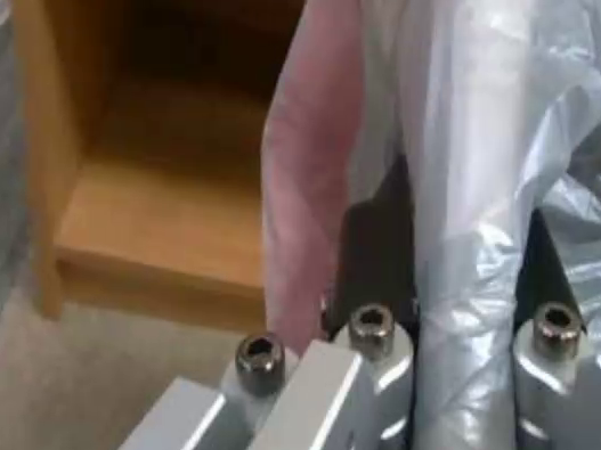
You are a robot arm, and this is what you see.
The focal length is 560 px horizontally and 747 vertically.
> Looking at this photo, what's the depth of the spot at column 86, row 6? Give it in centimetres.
Roughly 43 centimetres from the viewpoint.
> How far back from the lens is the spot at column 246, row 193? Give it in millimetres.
Estimated at 523 millimetres.
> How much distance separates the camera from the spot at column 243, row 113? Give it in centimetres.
It's 58 centimetres away.
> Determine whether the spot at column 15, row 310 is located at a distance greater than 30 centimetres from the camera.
Yep.
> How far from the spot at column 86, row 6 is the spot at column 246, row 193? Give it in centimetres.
~17 centimetres
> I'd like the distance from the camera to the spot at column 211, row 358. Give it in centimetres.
I'd say 50 centimetres.
